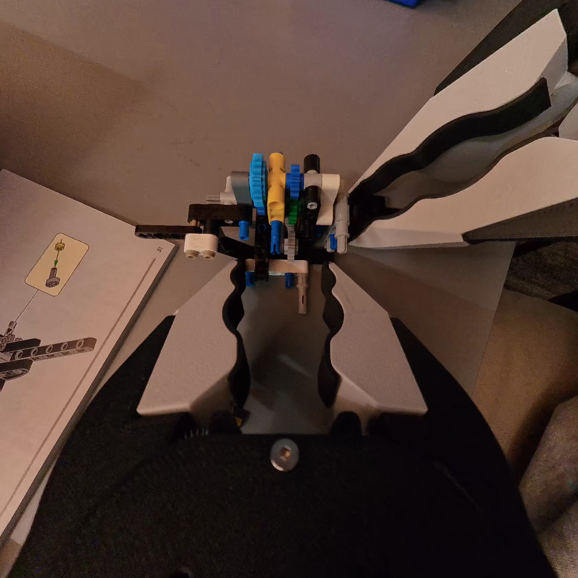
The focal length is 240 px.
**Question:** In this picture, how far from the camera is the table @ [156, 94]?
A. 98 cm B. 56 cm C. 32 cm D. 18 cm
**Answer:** D.

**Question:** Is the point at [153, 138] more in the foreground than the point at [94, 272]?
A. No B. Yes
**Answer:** A.

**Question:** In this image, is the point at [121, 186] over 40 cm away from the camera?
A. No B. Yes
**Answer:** A.

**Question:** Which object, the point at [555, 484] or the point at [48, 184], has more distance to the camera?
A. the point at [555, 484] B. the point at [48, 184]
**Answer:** B.

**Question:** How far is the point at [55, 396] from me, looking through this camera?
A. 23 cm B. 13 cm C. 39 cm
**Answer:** B.

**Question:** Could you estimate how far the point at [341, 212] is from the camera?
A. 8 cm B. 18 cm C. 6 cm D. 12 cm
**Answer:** D.

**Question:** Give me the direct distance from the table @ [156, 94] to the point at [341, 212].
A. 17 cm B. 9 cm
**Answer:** A.

